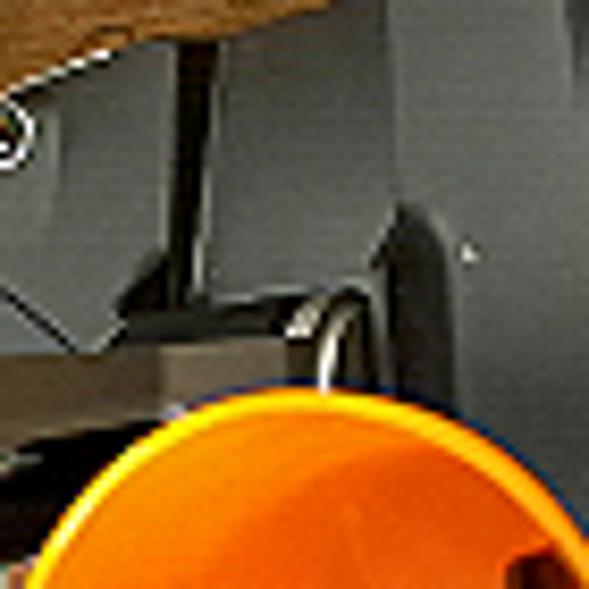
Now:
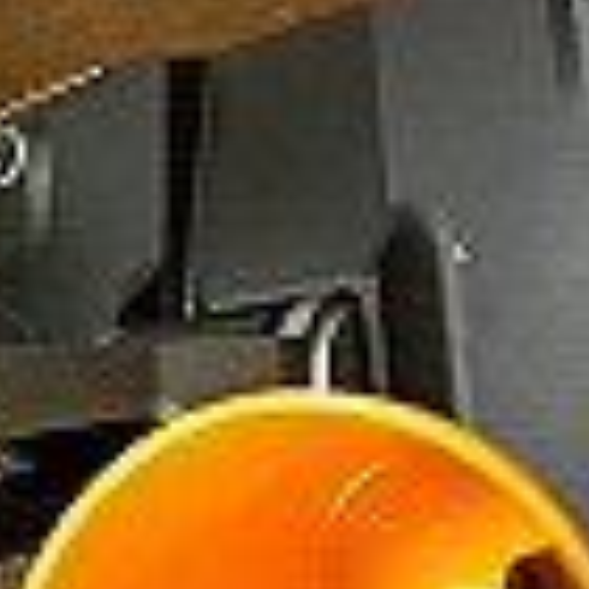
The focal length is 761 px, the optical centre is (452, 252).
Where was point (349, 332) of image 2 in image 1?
[357, 332]
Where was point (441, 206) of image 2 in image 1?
[450, 206]
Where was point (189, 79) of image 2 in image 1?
[199, 64]
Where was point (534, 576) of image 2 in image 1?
on the gripper
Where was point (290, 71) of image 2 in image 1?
[302, 60]
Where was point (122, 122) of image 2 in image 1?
[131, 106]
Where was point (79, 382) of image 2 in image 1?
[87, 382]
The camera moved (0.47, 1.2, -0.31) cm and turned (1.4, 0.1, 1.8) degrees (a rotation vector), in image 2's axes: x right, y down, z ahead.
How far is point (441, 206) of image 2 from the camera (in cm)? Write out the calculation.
Same point in image 1: (450, 206)
Lens distortion: small
Corrected for the turn = (450, 206) rotated by (-1.4, -0.1, -1.8) degrees = (448, 225)
Shift in y = 225 - 206 = 19 px
Pixels from centre = 225 - 252 = -27 px
Depth = (focal length · move down - pixels from centre · move ahead) / shift = (761 · 1.2 - (-27) · (-0.31)) / 19 = (913.2 - 8.37) / 19 = 904.83 / 19 = 47.6 cm
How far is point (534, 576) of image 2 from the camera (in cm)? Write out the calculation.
Same point in image 1: it moves with the camera, so can't triangulate
Estimated depth ≈ 11.6 cm
